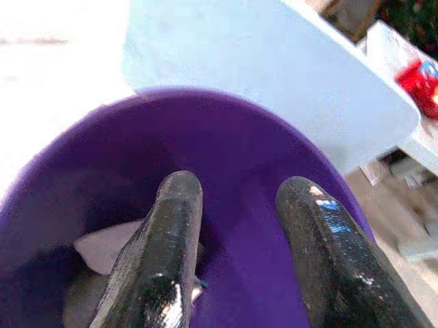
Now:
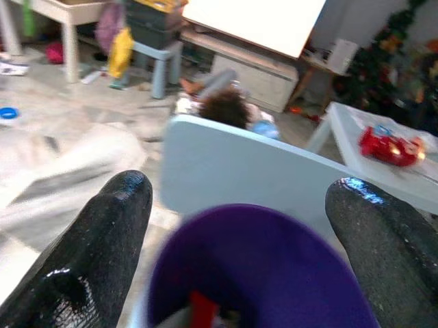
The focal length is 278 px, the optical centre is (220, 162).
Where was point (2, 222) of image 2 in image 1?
out of view
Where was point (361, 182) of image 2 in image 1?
on the gripper
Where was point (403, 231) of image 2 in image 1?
on the gripper
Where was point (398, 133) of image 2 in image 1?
out of view
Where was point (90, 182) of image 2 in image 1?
[58, 44]
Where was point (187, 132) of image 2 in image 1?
out of view
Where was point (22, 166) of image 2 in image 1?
out of view
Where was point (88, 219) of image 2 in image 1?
on the gripper
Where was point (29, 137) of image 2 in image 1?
out of view
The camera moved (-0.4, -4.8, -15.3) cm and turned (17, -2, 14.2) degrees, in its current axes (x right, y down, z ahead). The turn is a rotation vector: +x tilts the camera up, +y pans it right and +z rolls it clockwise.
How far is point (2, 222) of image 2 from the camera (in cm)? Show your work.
Same point in image 1: out of view, so can't triangulate
Estimated depth ≈ 87.2 cm
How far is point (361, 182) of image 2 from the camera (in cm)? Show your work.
Same point in image 1: it moves with the camera, so can't triangulate
Estimated depth ≈ 9.4 cm
